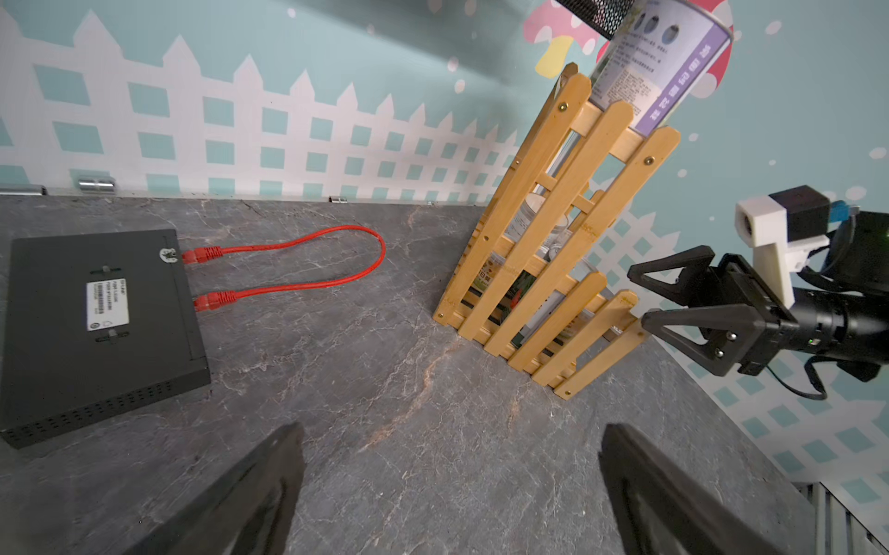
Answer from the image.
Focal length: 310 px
The black box at x=94, y=361 lies roughly 11 inches from the fingertips.
